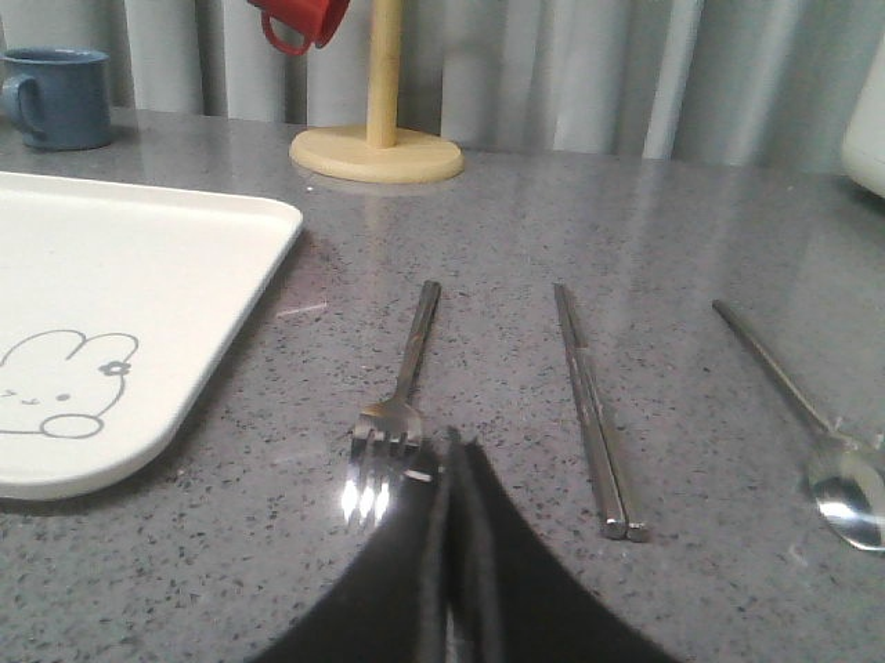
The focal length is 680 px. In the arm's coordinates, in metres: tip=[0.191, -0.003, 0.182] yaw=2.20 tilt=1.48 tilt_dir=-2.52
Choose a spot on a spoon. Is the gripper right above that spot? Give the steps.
Spoon: pixel (848, 488)
Going straight down, the gripper lands: below the picture
Error right in the picture ≈ 0.143 m
Error up in the picture ≈ 0.100 m
Picture right, in the arm's axes = (cos(yaw), sin(yaw)) = (cos(2.20), sin(2.20)) = (-0.589, 0.808)
Picture up, in the arm's axes = (-sin(yaw), cos(yaw)) = (-0.808, -0.589)
Move = error right * picture right + error up * picture up = 0.143 * (-0.589, 0.808) + 0.100 * (-0.808, -0.589) = (-0.165, 0.057) m
Target = tip + move = (0.191, -0.003) + (-0.165, 0.057) = (0.026, 0.054) m
Length of the move = sqrt((-0.165)^2 + 0.057^2) = 0.175 m
Lined up (within 0.02 m)? 0.175 >= 0.02, so no
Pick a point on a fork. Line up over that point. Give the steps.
Fork: pixel (403, 388)
Going straight down, the gripper lands: below the picture
Error right in the picture ≈ -0.016 m
Error up in the picture ≈ 0.144 m
Picture right, in the arm's axes = (cos(yaw), sin(yaw)) = (cos(2.20), sin(2.20)) = (-0.589, 0.808)
Picture up, in the arm's axes = (-sin(yaw), cos(yaw)) = (-0.808, -0.589)
Move = error right * picture right + error up * picture up = -0.016 * (-0.589, 0.808) + 0.144 * (-0.808, -0.589) = (-0.107, -0.098) m
Target = tip + move = (0.191, -0.003) + (-0.107, -0.098) = (0.084, -0.101) m
Length of the move = sqrt((-0.107)^2 + (-0.098)^2) = 0.145 m
Lined up already (within 0.02 m)? 0.145 >= 0.02, so no
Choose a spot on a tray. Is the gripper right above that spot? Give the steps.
Tray: pixel (123, 316)
Going straight down, the gripper lands: below the picture
Error right in the picture ≈ -0.144 m
Error up in the picture ≈ 0.188 m
Picture right, in the arm's axes = (cos(yaw), sin(yaw)) = (cos(2.20), sin(2.20)) = (-0.589, 0.808)
Picture up, in the arm's axes = (-sin(yaw), cos(yaw)) = (-0.808, -0.589)
Move = error right * picture right + error up * picture up = -0.144 * (-0.589, 0.808) + 0.188 * (-0.808, -0.589) = (-0.067, -0.227) m
Target = tip + move = (0.191, -0.003) + (-0.067, -0.227) = (0.124, -0.230) m
Length of the move = sqrt((-0.067)^2 + (-0.227)^2) = 0.237 m
Lined up (within 0.02 m)? 0.237 >= 0.02, so no
